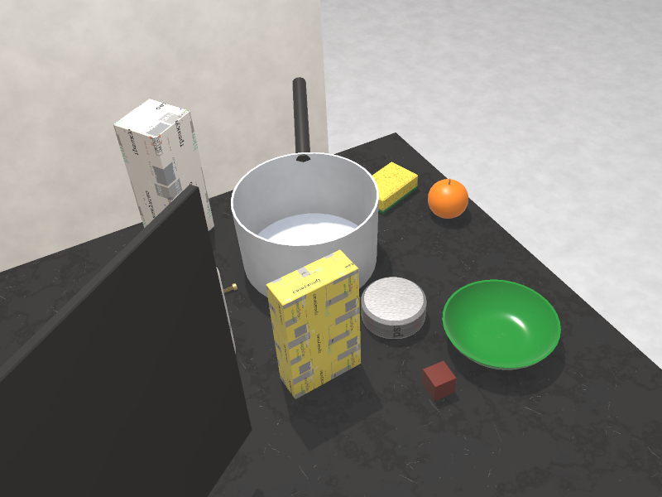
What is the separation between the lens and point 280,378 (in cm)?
86.1

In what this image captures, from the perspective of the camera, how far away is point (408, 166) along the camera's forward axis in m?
1.17

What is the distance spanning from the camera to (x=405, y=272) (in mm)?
991

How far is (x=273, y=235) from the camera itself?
3.457 ft

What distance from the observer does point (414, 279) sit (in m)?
0.98

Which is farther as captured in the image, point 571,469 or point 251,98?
point 251,98

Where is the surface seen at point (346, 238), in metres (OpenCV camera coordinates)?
(0.019, -0.012, 0.885)

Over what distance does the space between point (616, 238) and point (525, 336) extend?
53.74 inches

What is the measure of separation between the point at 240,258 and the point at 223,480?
0.35 meters

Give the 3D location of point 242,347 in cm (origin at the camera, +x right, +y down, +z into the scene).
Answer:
(-11.5, 12.8, 90.4)

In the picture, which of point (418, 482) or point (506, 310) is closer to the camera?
point (418, 482)

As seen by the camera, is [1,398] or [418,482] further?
[418,482]

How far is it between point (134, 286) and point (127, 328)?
0.03 m

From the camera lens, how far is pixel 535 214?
2.20 metres

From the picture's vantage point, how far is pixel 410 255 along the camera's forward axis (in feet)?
3.33

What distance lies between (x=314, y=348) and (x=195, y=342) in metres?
0.25

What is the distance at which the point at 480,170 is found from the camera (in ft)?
7.80
